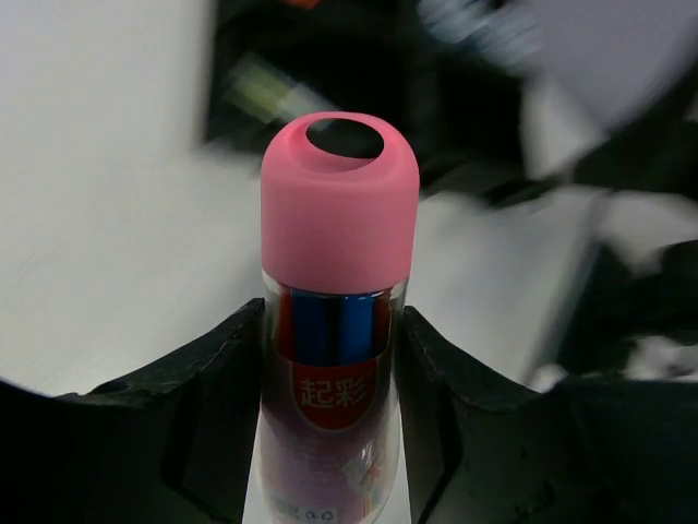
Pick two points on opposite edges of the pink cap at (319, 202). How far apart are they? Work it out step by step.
Real size ≈ 4.2 cm
Edge pixels: (262, 202), (417, 202)
Apparent size = 417 − 262 = 155 px
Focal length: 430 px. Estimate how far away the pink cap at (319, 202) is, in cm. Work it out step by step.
Depth = focal length × real size / apparent size = 430 × 4.2 / 155 = 11.7 cm
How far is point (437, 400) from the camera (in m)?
0.076
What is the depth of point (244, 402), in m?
0.112
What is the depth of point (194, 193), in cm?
36.3
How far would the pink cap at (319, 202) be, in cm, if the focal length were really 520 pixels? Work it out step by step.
Depth = focal length × real size / apparent size = 520 × 4.2 / 155 = 14.1 cm
